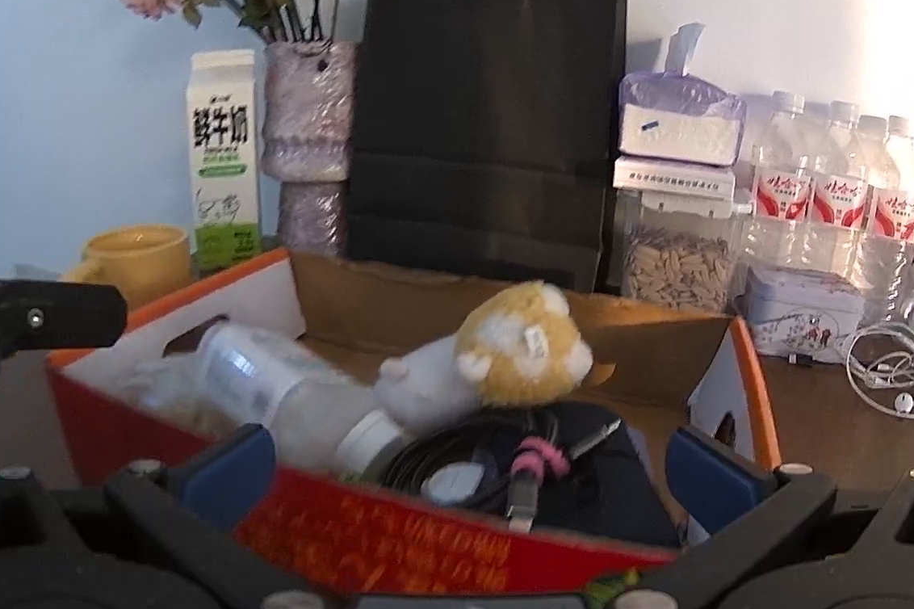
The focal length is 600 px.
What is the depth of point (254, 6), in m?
0.564
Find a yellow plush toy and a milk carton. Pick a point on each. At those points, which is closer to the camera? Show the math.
Yellow plush toy: at (521, 349), depth ~ 25.2 cm
Milk carton: at (220, 86), depth ~ 55.5 cm
Depths: 25.2 < 55.5
Answer: yellow plush toy
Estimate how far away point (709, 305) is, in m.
0.502
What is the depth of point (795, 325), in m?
0.460
